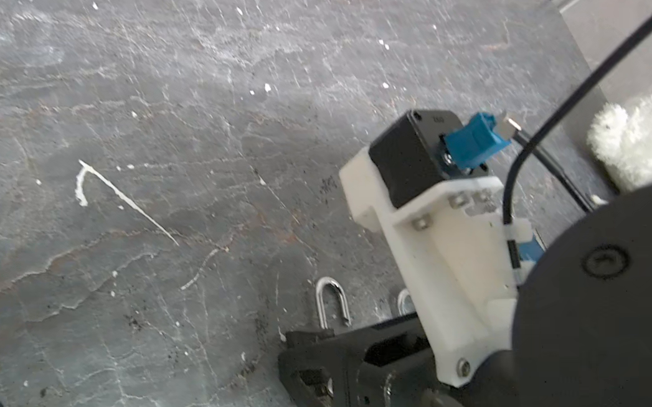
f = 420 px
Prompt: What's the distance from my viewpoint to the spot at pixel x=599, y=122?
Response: Approximately 22.8 in

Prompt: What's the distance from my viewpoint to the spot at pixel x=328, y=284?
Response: Approximately 11.2 in

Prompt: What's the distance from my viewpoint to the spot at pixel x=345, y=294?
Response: Approximately 11.4 in

